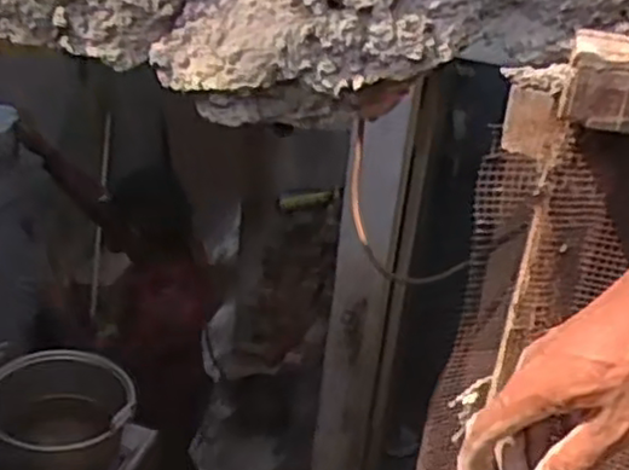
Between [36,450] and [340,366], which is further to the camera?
[340,366]

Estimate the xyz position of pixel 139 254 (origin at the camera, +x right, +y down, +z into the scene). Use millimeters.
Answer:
(-447, 51, 2160)

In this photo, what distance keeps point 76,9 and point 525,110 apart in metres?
0.38

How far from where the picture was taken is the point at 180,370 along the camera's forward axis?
2.05 m

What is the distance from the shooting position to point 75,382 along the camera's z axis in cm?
166.0

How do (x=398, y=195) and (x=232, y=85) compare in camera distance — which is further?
(x=398, y=195)

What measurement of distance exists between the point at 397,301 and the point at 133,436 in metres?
1.10

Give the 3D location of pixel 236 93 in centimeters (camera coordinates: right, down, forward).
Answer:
(-6.4, -11.6, 69.3)

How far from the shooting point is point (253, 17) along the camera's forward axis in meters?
0.67

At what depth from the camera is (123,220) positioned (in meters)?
2.25

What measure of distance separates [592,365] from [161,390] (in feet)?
5.60

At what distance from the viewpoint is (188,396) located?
82.68 inches

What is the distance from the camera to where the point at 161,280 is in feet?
7.05

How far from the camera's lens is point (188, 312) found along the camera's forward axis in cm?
203.6

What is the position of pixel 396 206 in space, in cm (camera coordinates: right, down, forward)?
(23.4, -8.3, 236.6)

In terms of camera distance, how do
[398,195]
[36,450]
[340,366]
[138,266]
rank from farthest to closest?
1. [340,366]
2. [398,195]
3. [138,266]
4. [36,450]

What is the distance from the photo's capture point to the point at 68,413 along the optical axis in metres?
1.67

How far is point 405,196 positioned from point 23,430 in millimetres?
1205

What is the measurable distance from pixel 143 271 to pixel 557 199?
1.62 metres

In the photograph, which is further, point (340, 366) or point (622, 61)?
point (340, 366)

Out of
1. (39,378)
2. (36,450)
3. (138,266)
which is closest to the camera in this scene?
(36,450)

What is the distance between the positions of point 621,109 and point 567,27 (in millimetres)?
91

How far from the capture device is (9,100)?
2291 mm
